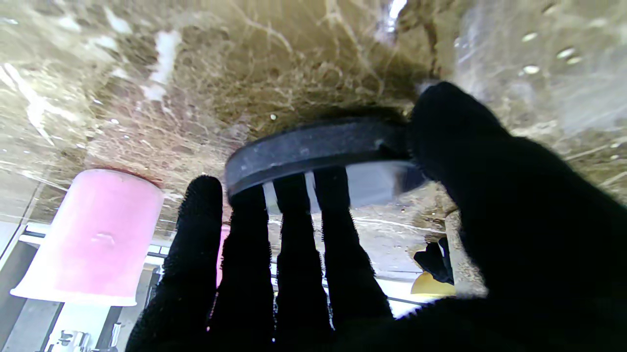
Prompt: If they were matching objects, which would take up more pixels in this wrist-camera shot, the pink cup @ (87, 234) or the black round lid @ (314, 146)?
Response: the black round lid

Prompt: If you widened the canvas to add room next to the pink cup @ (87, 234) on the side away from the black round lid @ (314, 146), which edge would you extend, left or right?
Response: left

